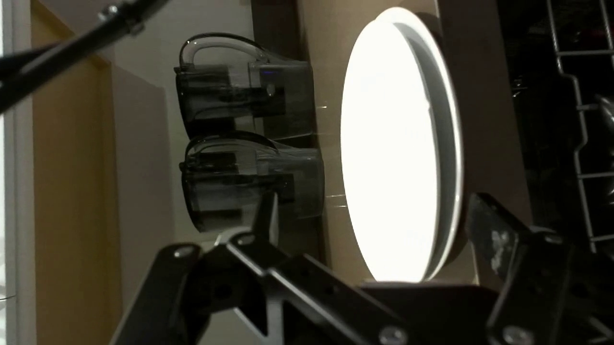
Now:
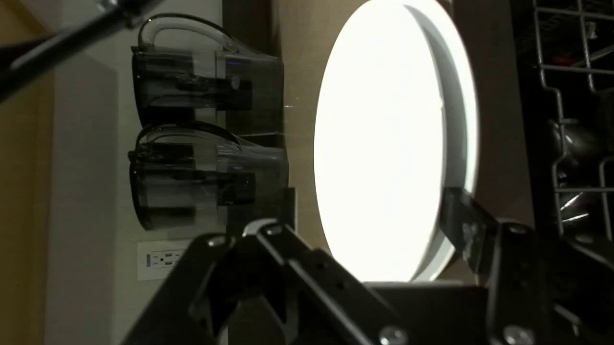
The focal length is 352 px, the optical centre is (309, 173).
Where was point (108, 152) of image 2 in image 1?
[162, 163]
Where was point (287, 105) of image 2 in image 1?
[318, 106]
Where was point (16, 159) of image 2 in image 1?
[88, 176]
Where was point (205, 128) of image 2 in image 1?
[244, 136]
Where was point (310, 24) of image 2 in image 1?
[331, 31]
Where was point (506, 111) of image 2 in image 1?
[499, 114]
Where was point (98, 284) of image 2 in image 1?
hidden
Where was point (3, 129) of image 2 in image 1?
[76, 152]
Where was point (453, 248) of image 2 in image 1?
[451, 241]
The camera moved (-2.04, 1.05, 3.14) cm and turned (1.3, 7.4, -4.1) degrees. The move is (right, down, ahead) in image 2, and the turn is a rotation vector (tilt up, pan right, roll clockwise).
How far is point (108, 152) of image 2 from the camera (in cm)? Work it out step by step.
In image 1: (162, 163)
Lens distortion: small
With the camera's turn undone = (162, 163) rotated by (-1.3, -7.4, 4.1) degrees = (106, 158)
Disparity in y = 158 - 152 = 6 px, too small to triangulate
Depth by eye ~ 73.2 cm
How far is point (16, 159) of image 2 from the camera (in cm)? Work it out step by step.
In image 1: (88, 176)
Lens distortion: small
With the camera's turn undone = (88, 176) rotated by (-1.3, -7.4, 4.1) degrees = (19, 166)
Disparity in y = 166 - 159 = 7 px, too small to triangulate
Depth by eye ~ 60.3 cm
